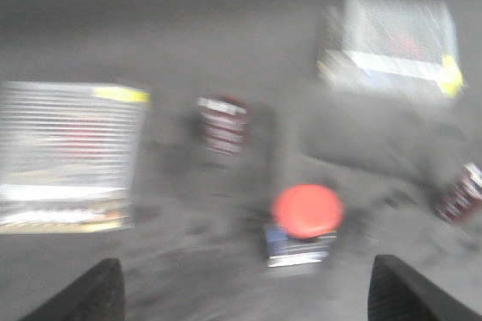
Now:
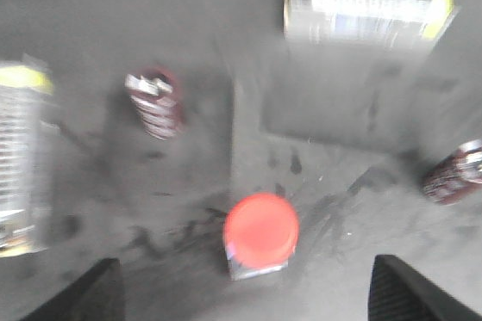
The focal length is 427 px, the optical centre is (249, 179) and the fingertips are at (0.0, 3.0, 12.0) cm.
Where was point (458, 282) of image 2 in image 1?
[464, 287]
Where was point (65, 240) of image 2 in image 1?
[139, 223]
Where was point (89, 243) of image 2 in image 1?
[159, 227]
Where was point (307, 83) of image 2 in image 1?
[343, 121]
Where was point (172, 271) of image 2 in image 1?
[224, 255]
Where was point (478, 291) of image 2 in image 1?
[481, 295]
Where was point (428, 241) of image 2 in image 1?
[439, 251]
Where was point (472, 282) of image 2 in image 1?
[476, 288]
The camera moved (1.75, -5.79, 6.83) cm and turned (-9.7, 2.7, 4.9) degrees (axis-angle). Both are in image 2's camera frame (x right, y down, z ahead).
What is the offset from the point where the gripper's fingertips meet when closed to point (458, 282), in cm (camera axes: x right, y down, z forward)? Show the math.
Same point in image 1: (464, 287)
Lens distortion: small
With the camera's turn undone = (464, 287) rotated by (9.7, -2.7, -4.9) degrees = (440, 194)
Shift in y = 194 - 282 = -88 px
Pixels from centre = 194 - 179 = 15 px
Depth = (focal length * move down - pixels from centre * move ahead) / shift = (427 * (-5.79) - 15 * 6.83) / (-88) = (-2472.33 - 102.45) / (-88) = -2574.78 / (-88) = 29.3 cm
Right of the camera ≈ 14.1 cm
Down from the camera ≈ 7.0 cm
Offset = (right, down, depth) - fingertips = (14.1, 7.0, 29.3) - (0.0, 3.0, 12.0) = (14.1, 4.0, 17.3) cm
Between the fingers? no
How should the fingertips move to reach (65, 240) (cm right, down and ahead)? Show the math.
Same point in image 1: (139, 223)
Lens distortion: small
With the camera's turn undone = (139, 223) rotated by (9.7, -2.7, -4.9) degrees = (119, 161)
Shift in y = 161 - 240 = -79 px
Pixels from centre = 161 - 179 = -18 px
Depth = (focal length * move down - pixels from centre * move ahead) / shift = (427 * (-5.79) - (-18) * 6.83) / (-79) = (-2472.33 - (-122.94)) / (-79) = -2349.39 / (-79) = 29.7 cm
Right of the camera = (x - centre x) * depth / focal length = (65 - 249) * 29.7 / 427 = -12.8 cm
Down from the camera = (y - centre y) * depth / focal length = (240 - 179) * 29.7 / 427 = 4.2 cm
Offset = (right, down, depth) - fingertips = (-12.8, 4.2, 29.7) - (0.0, 3.0, 12.0) = (-12.8, 1.2, 17.7) cm
Between the fingers? no
